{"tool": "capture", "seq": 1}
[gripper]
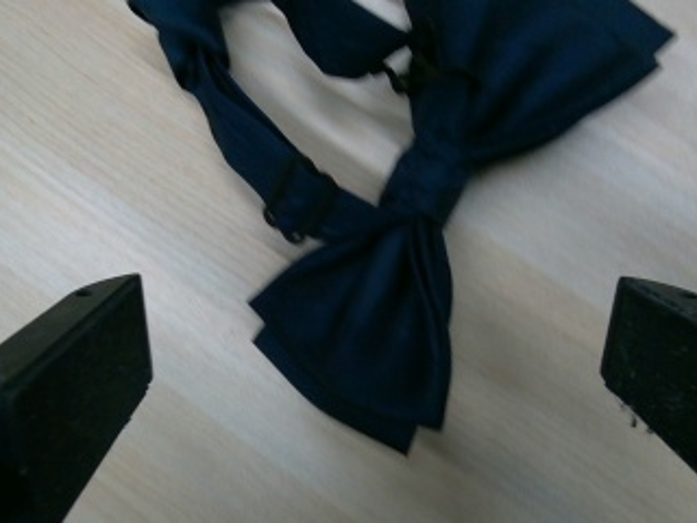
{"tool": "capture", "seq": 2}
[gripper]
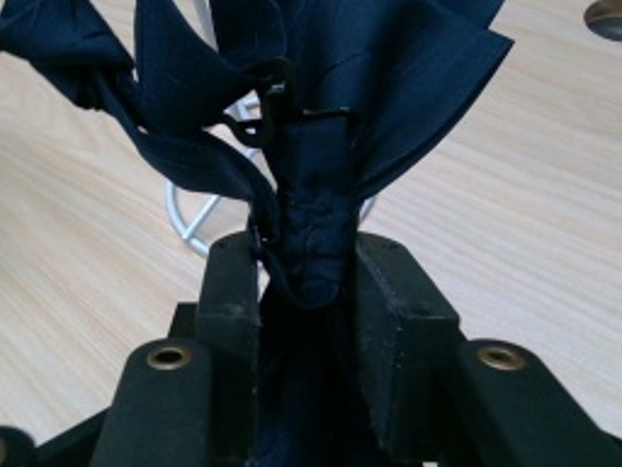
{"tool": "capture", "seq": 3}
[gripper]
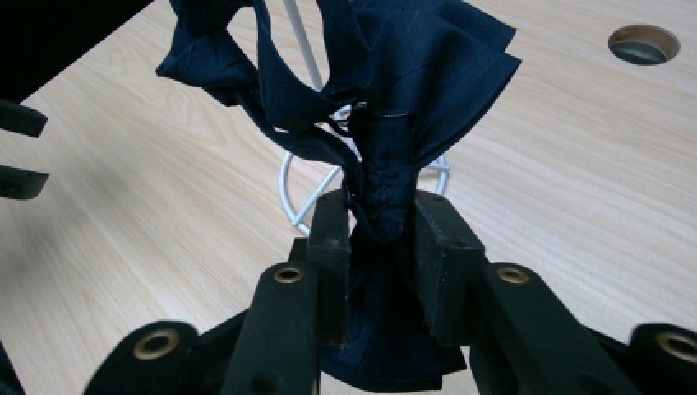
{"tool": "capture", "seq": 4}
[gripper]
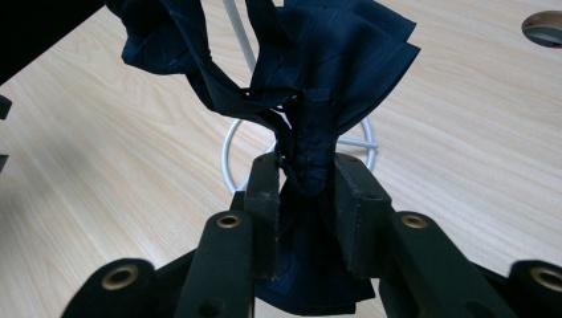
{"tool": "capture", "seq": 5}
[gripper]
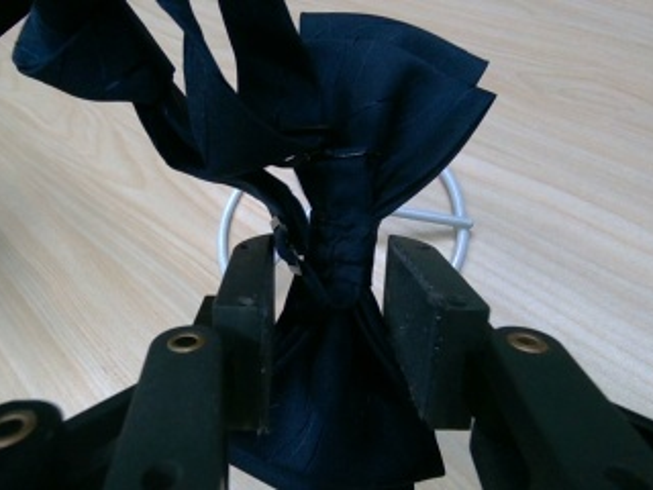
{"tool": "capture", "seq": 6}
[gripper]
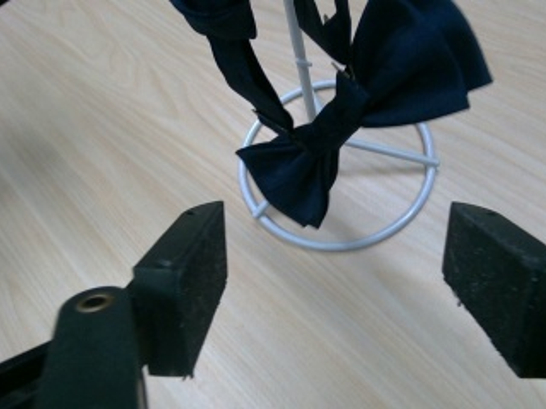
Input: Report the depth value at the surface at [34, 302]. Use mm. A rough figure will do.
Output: 269
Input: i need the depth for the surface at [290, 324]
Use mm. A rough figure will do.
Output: 222
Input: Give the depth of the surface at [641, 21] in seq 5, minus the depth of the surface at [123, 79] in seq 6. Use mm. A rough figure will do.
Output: -70
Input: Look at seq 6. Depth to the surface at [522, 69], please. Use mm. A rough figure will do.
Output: 258
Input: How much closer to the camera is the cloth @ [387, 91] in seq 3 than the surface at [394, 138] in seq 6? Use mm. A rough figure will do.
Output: 165
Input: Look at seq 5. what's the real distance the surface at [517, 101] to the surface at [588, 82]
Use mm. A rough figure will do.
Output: 40
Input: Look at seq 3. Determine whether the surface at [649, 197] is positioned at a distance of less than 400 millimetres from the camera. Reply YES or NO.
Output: YES
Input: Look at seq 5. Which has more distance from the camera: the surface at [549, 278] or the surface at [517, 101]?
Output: surface at [517, 101]
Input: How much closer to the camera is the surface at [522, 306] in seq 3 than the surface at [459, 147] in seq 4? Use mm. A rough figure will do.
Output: 166
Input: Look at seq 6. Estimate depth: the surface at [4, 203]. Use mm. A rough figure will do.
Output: 314
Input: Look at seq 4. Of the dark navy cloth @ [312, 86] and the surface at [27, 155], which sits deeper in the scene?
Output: surface at [27, 155]
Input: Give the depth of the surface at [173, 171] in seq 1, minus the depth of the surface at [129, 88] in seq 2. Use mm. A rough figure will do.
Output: 42
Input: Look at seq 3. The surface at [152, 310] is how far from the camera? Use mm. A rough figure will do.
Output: 275
